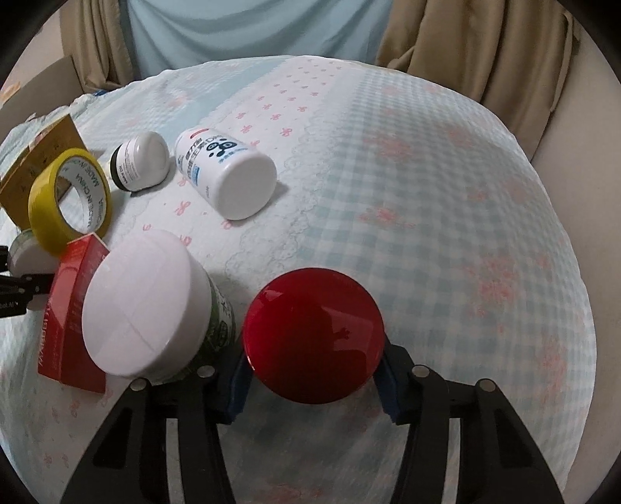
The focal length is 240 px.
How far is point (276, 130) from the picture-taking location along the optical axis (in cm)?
20.3

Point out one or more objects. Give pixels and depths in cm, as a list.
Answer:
- white bottle (225, 175): 11.7 cm
- small white jar (140, 161): 14.7 cm
- red-lidded jar (314, 335): 7.7 cm
- white-lidded green tub (151, 302): 6.8 cm

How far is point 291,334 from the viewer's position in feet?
0.25

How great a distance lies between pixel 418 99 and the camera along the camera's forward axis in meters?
0.27

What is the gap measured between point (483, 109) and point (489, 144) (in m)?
0.20

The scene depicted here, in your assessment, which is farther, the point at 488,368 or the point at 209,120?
the point at 209,120

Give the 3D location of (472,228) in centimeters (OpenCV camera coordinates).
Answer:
(11.8, -2.7, 14.6)

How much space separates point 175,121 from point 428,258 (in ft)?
1.08

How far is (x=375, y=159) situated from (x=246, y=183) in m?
0.11

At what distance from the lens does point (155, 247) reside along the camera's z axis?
7.8cm

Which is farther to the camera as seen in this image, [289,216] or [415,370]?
[289,216]

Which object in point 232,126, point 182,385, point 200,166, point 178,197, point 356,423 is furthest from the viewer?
point 232,126

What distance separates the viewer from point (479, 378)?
0.308 feet

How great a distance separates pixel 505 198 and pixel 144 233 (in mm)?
276

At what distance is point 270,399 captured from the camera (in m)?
0.09

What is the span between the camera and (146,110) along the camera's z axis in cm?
28.1

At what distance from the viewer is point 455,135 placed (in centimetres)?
22.0

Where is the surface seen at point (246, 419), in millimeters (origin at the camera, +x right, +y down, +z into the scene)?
(-29, 69, 88)
